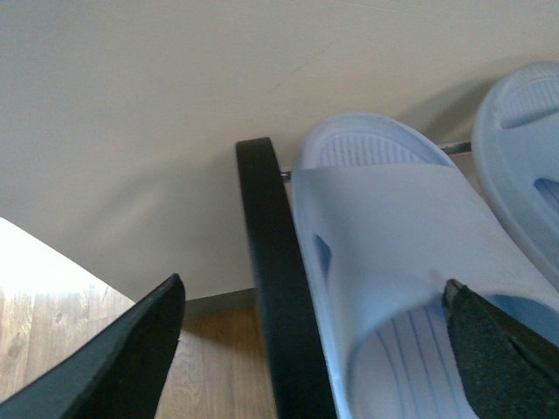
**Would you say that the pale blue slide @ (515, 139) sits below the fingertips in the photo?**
no

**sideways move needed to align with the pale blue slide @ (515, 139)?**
right by 12.1 centimetres

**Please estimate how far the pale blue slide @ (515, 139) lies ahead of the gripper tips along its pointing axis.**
10.7 centimetres

